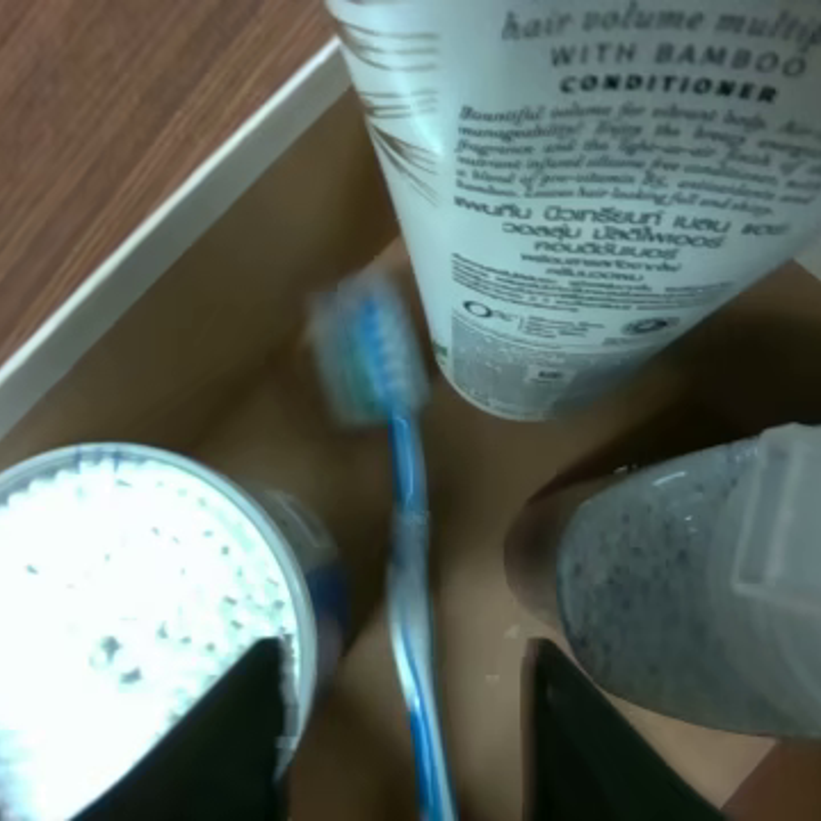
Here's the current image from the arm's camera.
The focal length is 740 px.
The hand-frame displacement from the fingertips to the white tube is 22mm right, 64mm up and 5mm forward.
Straight-line range from the fingertips to the toothbrush: 134mm.
